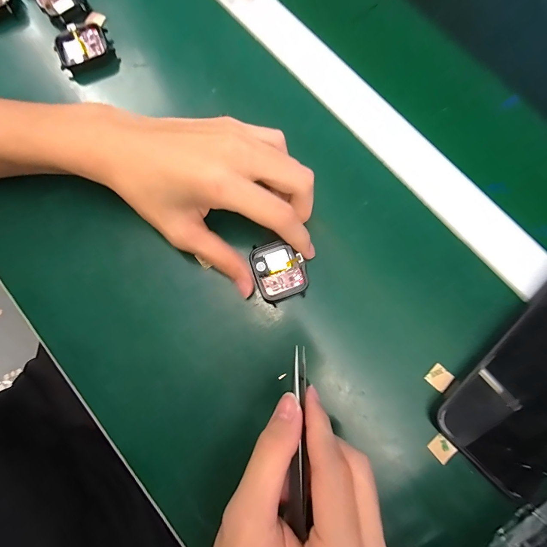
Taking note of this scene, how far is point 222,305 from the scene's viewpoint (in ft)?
0.782

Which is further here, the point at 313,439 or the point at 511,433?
the point at 511,433

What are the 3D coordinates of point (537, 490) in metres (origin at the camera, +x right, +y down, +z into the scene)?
(0.174, 0.143, 0.202)

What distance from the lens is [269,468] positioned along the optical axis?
166mm

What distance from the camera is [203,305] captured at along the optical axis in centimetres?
24.0

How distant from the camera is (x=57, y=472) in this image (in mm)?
332

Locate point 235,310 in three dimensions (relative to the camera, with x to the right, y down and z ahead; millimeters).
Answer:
(-30, 29, 237)

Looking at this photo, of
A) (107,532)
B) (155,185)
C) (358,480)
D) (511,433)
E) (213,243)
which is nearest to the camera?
(358,480)

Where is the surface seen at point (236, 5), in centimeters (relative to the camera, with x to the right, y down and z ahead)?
(-3.5, -25.2, 28.9)

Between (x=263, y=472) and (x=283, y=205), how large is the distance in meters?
0.154

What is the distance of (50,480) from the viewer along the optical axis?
1.070ft

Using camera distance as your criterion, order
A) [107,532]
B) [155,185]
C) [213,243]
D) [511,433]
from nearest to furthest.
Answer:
[155,185], [213,243], [511,433], [107,532]

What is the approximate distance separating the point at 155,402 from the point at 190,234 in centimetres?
12.9

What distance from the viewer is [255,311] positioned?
23.6 cm

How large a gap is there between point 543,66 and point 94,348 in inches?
79.48

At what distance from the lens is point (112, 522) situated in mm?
323

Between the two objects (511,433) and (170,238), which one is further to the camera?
(511,433)

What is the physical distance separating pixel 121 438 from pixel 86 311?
4.04 inches

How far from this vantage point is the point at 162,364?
0.235 metres

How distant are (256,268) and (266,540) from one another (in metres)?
0.158

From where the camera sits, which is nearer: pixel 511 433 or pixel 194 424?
pixel 194 424

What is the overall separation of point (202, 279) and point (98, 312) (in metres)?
0.090

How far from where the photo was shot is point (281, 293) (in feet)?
0.759
